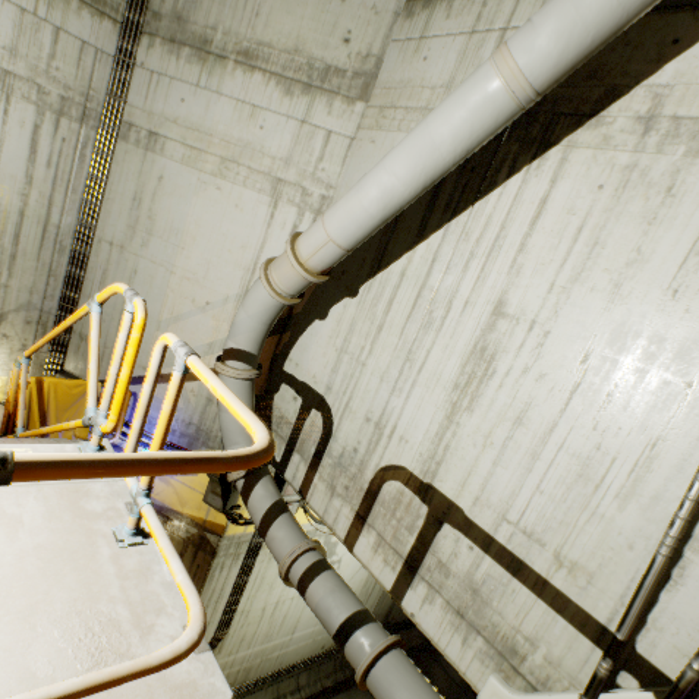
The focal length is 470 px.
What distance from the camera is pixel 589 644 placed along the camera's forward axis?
3832 millimetres

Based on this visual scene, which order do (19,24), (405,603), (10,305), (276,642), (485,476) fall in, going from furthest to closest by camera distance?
(276,642) > (10,305) > (19,24) > (405,603) > (485,476)

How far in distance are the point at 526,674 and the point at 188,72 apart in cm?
855

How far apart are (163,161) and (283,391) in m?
4.06

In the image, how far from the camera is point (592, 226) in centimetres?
433

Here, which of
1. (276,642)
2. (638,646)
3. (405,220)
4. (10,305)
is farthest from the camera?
(276,642)

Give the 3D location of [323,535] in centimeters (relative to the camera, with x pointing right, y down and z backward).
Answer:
(-59, 396, -972)

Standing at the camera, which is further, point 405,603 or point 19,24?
point 19,24

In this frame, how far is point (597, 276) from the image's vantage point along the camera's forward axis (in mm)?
4241

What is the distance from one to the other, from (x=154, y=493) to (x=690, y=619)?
7512mm

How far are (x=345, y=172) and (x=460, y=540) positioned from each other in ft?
16.3

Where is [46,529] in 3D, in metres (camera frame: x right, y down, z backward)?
(-1.84, 1.09, -2.65)

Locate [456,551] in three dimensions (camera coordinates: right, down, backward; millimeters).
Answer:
(1065, 2056, -4735)

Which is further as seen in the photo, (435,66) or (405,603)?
(435,66)

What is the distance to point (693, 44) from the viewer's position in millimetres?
4029

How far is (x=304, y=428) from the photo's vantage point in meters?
6.58

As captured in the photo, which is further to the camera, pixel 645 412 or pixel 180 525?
pixel 180 525

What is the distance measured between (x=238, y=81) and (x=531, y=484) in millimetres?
6584

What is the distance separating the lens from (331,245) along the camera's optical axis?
16.2 feet

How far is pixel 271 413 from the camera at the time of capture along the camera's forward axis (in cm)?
714

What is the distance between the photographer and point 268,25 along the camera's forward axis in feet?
22.1

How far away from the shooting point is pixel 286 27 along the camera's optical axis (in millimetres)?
6687

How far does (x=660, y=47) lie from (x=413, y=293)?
2.91 metres
